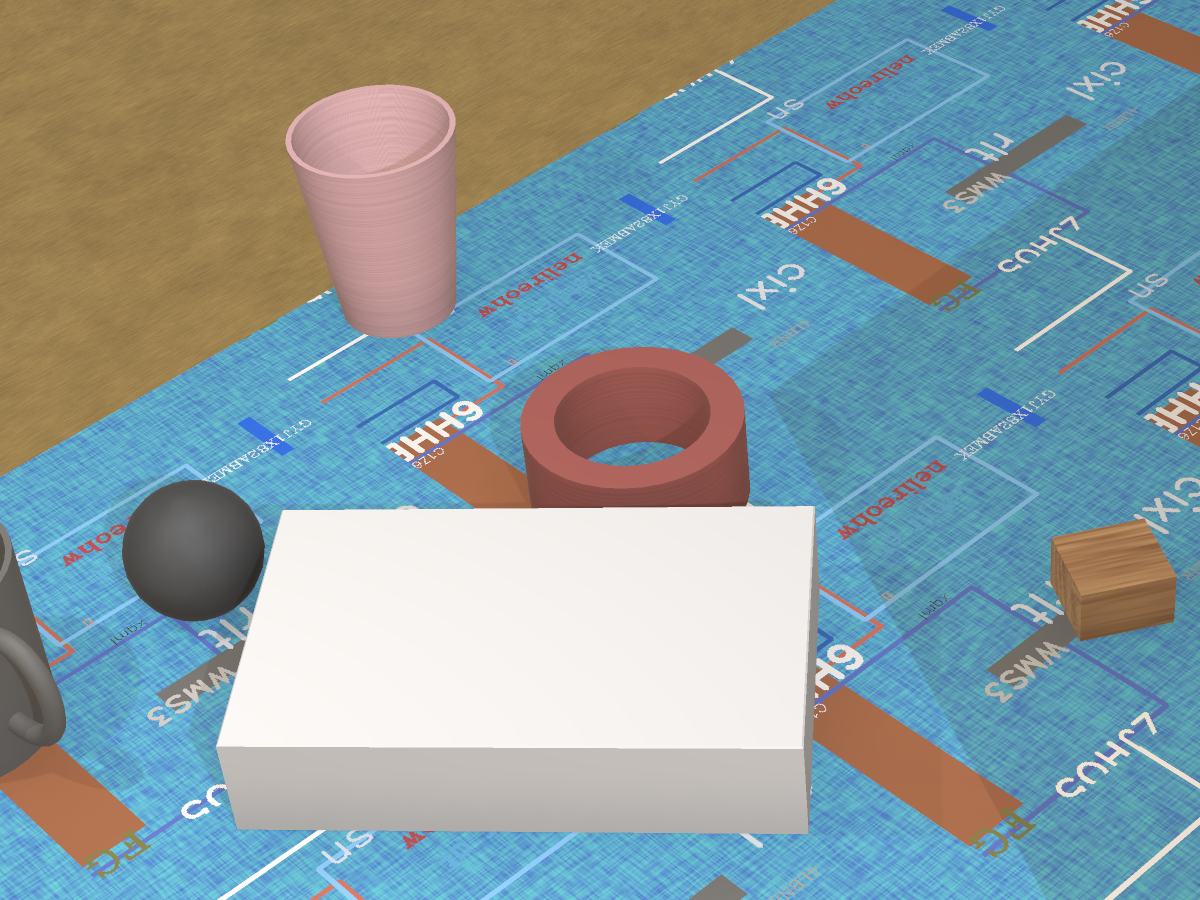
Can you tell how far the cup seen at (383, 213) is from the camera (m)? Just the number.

1.37

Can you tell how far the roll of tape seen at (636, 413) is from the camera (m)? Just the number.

1.33

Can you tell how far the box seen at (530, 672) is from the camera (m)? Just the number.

1.14

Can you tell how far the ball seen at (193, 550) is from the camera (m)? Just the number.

1.22

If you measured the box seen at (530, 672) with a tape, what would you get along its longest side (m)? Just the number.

0.25

